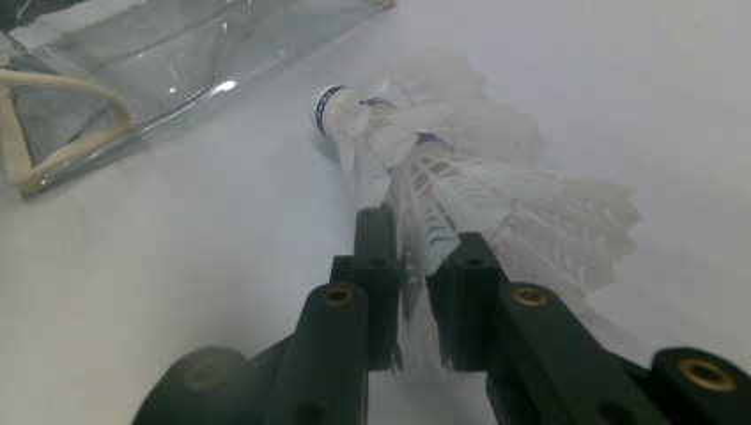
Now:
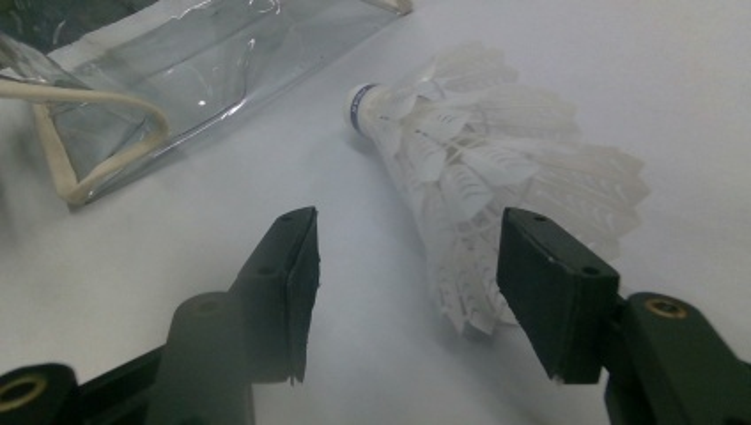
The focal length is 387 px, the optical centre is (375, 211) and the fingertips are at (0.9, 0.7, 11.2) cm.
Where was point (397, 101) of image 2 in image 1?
[353, 115]
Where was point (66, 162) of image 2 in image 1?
[22, 146]
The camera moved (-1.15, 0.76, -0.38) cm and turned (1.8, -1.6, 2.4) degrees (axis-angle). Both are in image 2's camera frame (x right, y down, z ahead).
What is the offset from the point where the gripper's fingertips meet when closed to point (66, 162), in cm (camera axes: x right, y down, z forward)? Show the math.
Same point in image 1: (22, 146)
Lens distortion: small
With the camera's turn undone = (22, 146) rotated by (-1.8, 1.6, -2.4) degrees = (41, 174)
Shift in x = 41 - 66 = -25 px
Pixels from centre = 41 - 375 = -334 px
Depth = (focal length * move right - pixels from centre * move ahead) / shift = (387 * (-1.15) - (-334) * (-0.38)) / (-25) = (-445.05 - 126.92) / (-25) = -571.97 / (-25) = 22.9 cm
Right of the camera: about -18.5 cm
Down from the camera: about -3.0 cm
From the fingertips = (right, down, depth) - fingertips = (-18.5, -3.0, 22.9) - (0.9, 0.7, 11.2) = (-19.4, -3.7, 11.7) cm
Would the fingertips close on that exact spot? no
